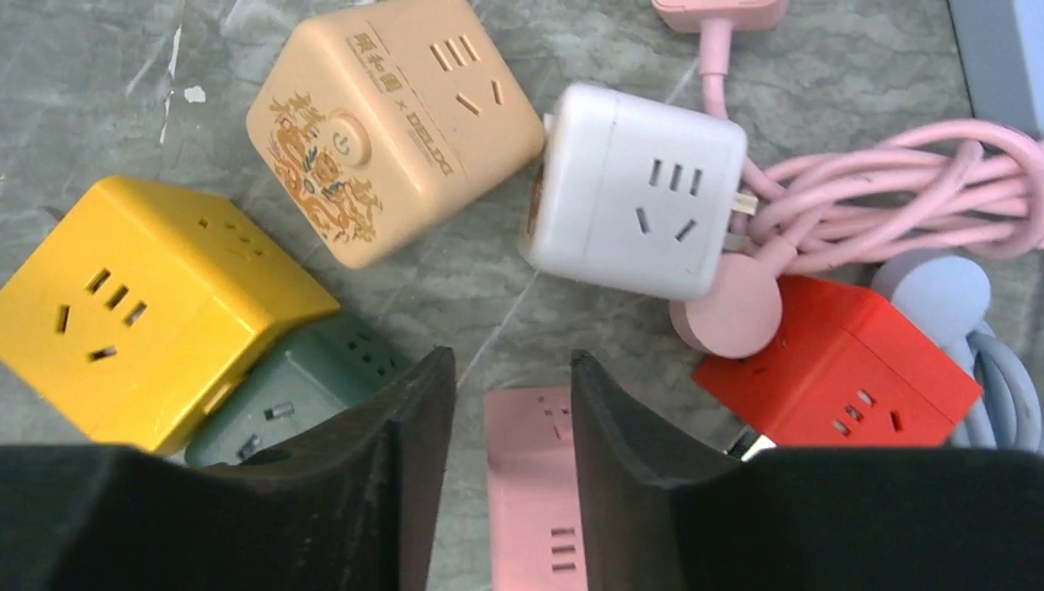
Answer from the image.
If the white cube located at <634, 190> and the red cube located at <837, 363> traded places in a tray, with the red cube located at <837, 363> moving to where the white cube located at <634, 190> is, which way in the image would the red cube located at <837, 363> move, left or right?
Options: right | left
left
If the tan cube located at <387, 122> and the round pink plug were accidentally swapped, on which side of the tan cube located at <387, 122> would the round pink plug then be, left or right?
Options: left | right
left
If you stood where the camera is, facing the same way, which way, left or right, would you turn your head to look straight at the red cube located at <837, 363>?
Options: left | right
right
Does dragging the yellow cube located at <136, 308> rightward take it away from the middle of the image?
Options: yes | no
no
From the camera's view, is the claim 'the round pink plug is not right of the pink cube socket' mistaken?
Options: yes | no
yes
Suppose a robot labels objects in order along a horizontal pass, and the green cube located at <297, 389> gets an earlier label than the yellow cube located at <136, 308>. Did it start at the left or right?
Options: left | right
right
